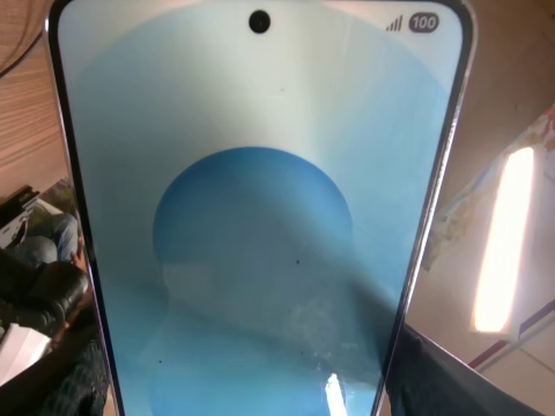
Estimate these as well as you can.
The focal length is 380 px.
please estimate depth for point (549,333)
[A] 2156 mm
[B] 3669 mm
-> A
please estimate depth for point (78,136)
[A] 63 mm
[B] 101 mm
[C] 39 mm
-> A
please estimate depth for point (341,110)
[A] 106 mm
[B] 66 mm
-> B
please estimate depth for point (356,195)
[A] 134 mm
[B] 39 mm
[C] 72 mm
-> C
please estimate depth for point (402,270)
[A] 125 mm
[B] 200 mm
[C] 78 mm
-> C
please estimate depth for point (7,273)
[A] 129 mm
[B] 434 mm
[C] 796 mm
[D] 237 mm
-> B
